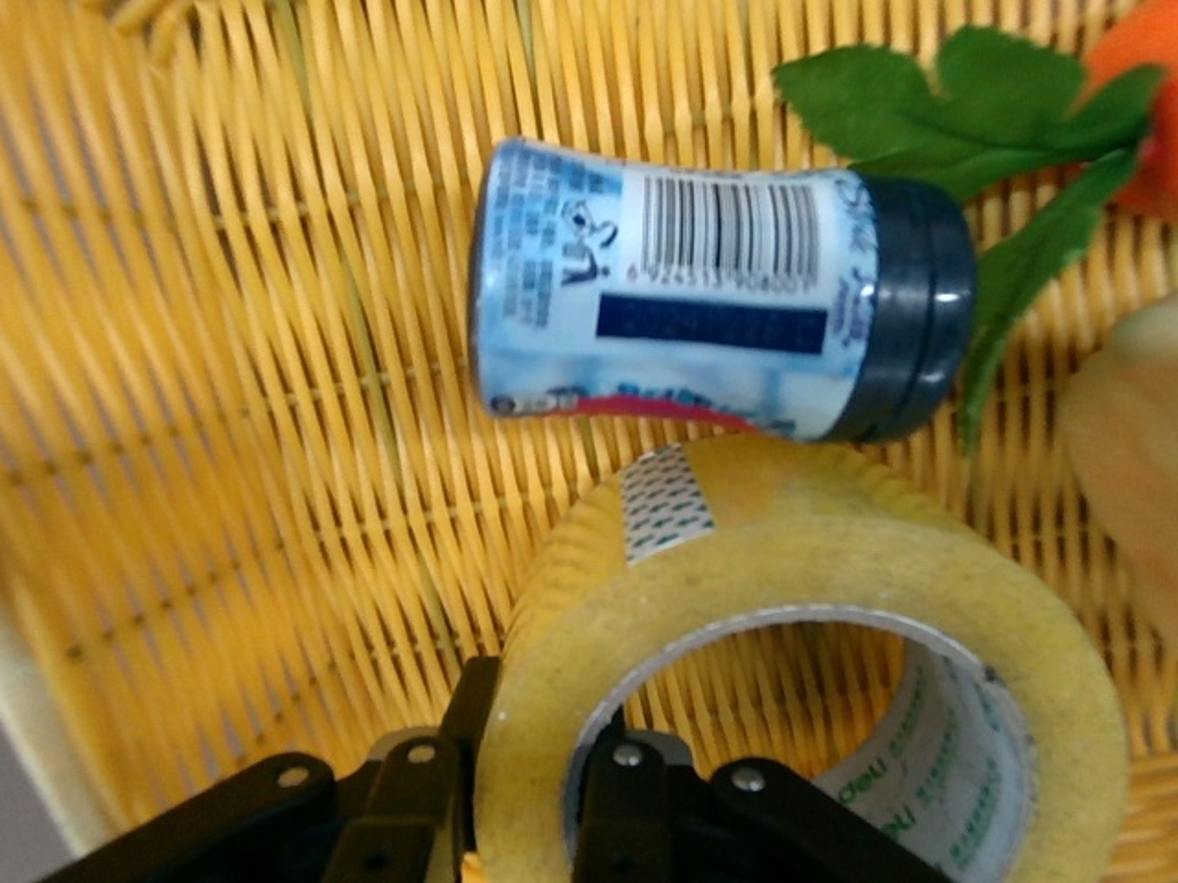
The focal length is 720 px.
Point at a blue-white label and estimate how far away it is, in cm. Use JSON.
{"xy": [672, 293], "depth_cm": 11.2}
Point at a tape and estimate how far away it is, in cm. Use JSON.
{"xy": [991, 768], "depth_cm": 13.4}
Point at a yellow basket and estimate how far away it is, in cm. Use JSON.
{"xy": [271, 523], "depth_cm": 17.0}
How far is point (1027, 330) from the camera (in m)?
0.158
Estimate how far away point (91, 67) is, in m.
0.134
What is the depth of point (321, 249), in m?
0.156
